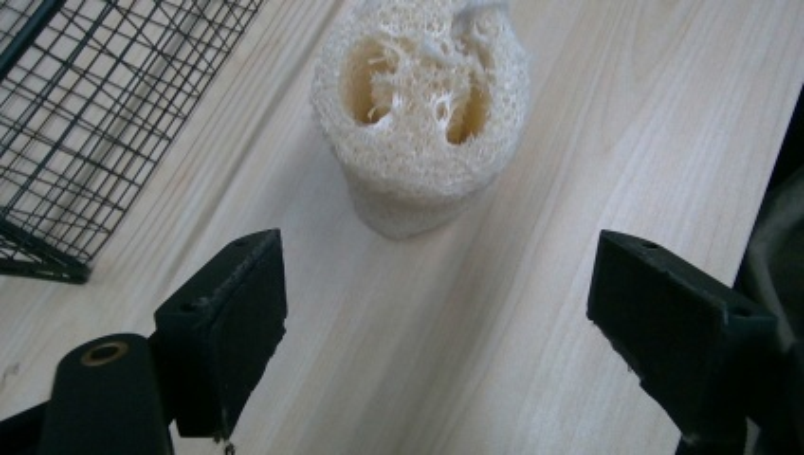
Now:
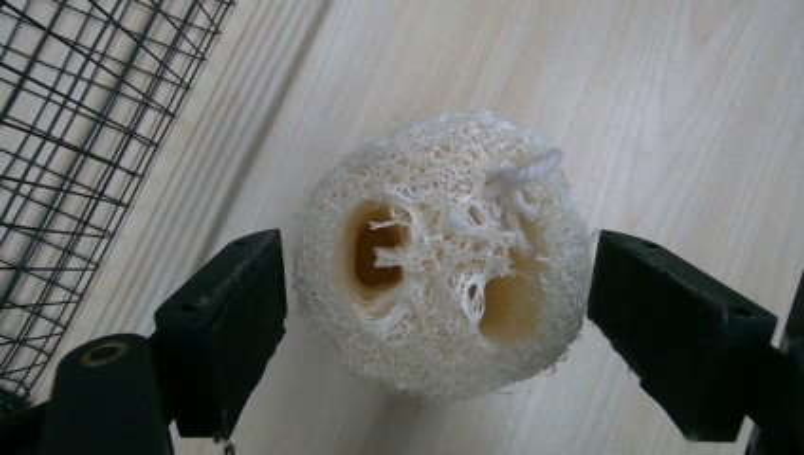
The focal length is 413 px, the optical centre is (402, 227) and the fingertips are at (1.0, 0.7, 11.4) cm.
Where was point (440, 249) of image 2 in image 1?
[417, 70]
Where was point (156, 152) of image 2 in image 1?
[212, 79]
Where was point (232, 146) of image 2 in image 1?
[272, 77]
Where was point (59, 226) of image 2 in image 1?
[129, 135]
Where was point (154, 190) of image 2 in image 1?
[207, 108]
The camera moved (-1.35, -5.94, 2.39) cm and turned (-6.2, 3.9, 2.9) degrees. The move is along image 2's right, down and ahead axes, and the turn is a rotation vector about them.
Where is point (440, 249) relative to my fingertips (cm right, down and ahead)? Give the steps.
Same point in image 1: (417, 70)
Lens distortion: small
With the camera's turn undone = (417, 70) rotated by (6.2, -3.9, -2.9) degrees = (379, 16)
Disparity in y = 16 - 249 = -233 px
Pixels from centre = 16 - 227 = -211 px
Depth = (focal length · move down - pixels from centre · move ahead) / disparity = (413 · (-5.94) - (-211) · 2.39) / (-233) = (-2453.22 - (-504.29)) / (-233) = -1948.93 / (-233) = 8.4 cm
Right of the camera = (x - centre x) · depth / focal length = (440 - 402) · 8.4 / 413 = 0.8 cm
Down from the camera = (y - centre y) · depth / focal length = (249 - 227) · 8.4 / 413 = 0.4 cm
From the fingertips = (right, down, depth) - fingertips = (0.8, 0.4, 8.4) - (1.0, 0.7, 11.4) = (-0.2, -0.3, -3.0) cm
Would closing now pinch that exact spot? maybe
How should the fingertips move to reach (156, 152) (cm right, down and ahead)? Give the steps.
Same point in image 1: (212, 79)
Lens distortion: small
With the camera's turn undone = (212, 79) rotated by (6.2, -3.9, -2.9) degrees = (158, 31)
Disparity in y = 31 - 152 = -121 px
Pixels from centre = 31 - 227 = -196 px
Depth = (focal length · move down - pixels from centre · move ahead) / disparity = (413 · (-5.94) - (-196) · 2.39) / (-121) = (-2453.22 - (-468.44)) / (-121) = -1984.78 / (-121) = 16.4 cm
Right of the camera = (x - centre x) · depth / focal length = (156 - 402) · 16.4 / 413 = -9.8 cm
Down from the camera = (y - centre y) · depth / focal length = (152 - 227) · 16.4 / 413 = -3.0 cm
From the fingertips = (right, down, depth) - fingertips = (-9.8, -3.0, 16.4) - (1.0, 0.7, 11.4) = (-10.8, -3.7, 5.0) cm
Would closing now pinch that exact spot? no
